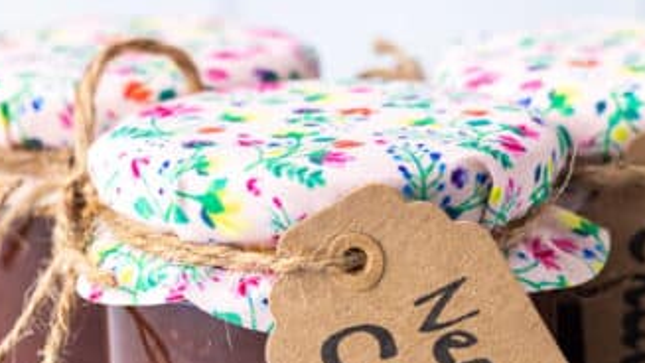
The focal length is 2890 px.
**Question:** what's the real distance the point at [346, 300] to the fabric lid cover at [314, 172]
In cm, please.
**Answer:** 1.9 centimeters

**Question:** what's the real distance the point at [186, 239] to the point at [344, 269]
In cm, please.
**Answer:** 2.5 centimeters

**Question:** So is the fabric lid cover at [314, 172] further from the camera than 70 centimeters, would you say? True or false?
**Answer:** False

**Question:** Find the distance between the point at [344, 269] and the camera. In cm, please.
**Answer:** 42.4 centimeters

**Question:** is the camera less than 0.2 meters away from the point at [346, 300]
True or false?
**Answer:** False

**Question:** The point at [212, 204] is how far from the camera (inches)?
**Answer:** 16.7 inches

